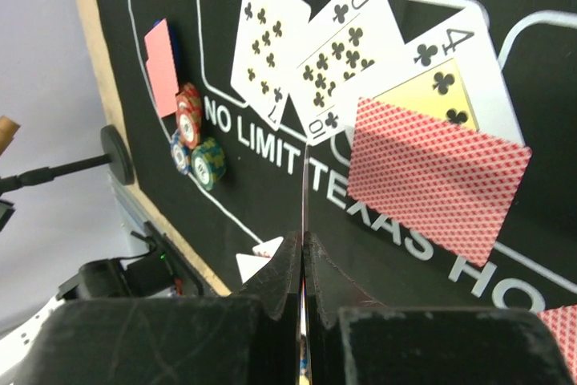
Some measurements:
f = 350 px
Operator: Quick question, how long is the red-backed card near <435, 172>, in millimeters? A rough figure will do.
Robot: Looks like 86 millimeters.
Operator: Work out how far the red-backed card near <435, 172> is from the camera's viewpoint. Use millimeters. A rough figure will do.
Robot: The camera is 169 millimeters from the red-backed card near <435, 172>.
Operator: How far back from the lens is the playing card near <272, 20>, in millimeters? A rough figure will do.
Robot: 216 millimeters.
